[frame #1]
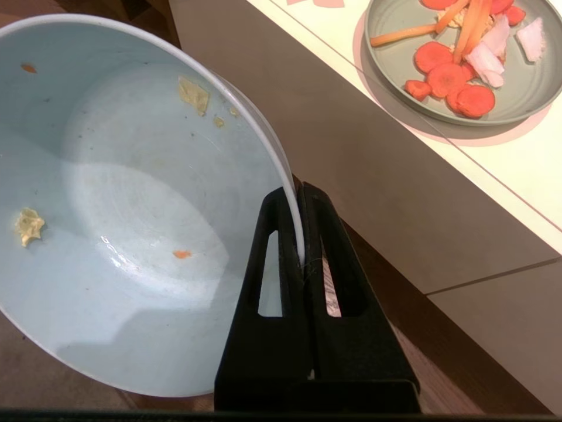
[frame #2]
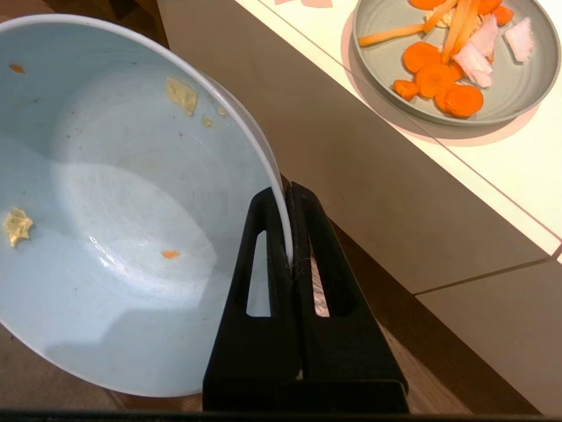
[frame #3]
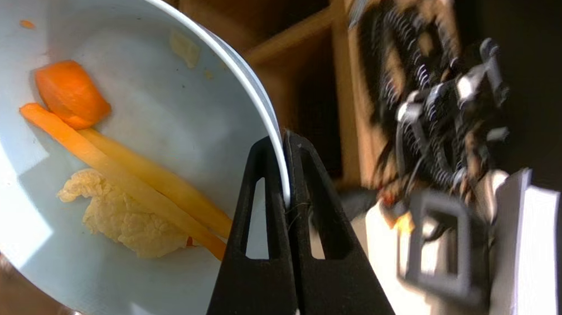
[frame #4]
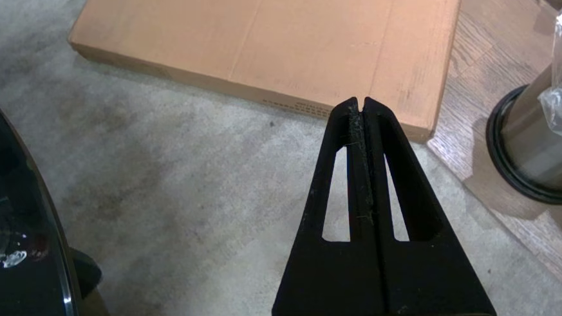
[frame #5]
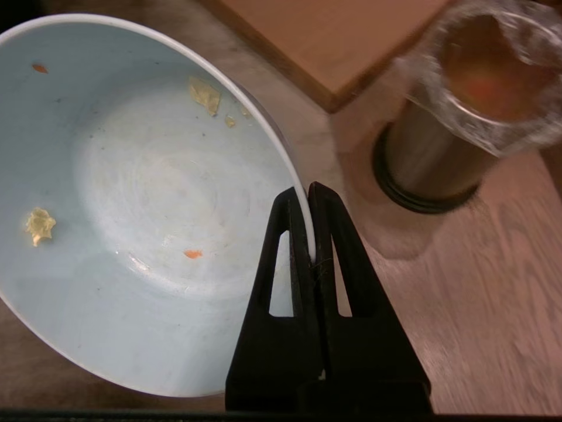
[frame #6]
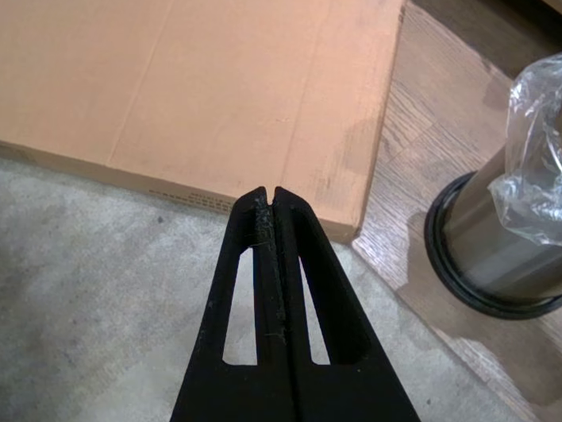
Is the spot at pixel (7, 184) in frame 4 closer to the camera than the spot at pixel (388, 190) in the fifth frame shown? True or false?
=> true
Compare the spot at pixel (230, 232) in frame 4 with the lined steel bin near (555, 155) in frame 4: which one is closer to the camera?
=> lined steel bin near (555, 155) in frame 4
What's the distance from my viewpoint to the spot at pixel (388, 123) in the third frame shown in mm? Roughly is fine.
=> 339
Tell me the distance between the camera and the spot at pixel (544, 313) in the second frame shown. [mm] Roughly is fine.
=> 405
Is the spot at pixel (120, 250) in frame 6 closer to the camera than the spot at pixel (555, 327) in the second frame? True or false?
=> false
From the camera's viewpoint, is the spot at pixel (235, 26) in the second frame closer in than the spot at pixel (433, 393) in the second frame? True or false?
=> true
